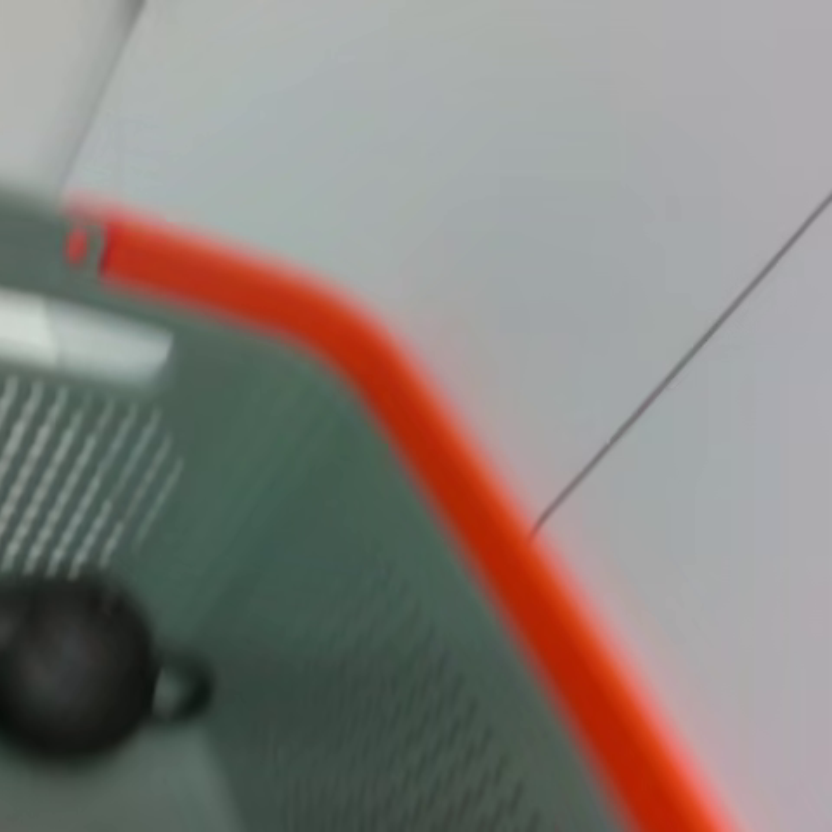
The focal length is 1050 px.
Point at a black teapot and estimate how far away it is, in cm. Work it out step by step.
Pixel: (59, 668)
Edge pixels: (85, 578), (90, 753)
Span in the image = √((90 - 85)² + (753 - 578)²) = 175 px
Real span ≈ 7.0 cm
Depth = focal length × real span / span in the image = 1050 × 7.0 / 175 = 42.0 cm
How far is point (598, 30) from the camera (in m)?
0.377
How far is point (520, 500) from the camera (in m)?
0.381
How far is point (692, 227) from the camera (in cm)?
34.4
